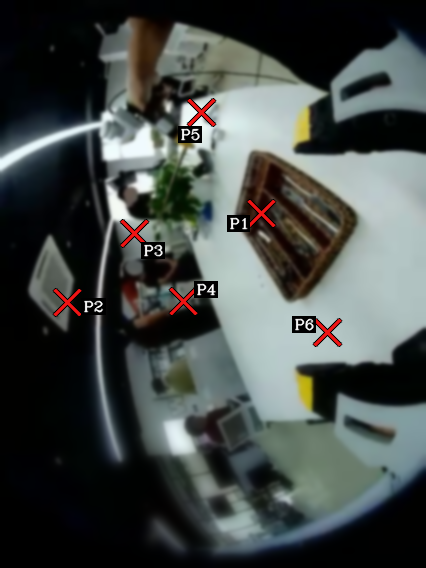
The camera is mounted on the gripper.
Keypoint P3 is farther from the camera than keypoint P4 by 273cm.
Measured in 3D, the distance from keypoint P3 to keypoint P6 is 624cm.
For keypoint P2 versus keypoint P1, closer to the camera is keypoint P1.
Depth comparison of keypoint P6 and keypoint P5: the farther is keypoint P5.
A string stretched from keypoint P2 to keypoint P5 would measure 270cm.
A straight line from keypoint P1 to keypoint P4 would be 265cm long.
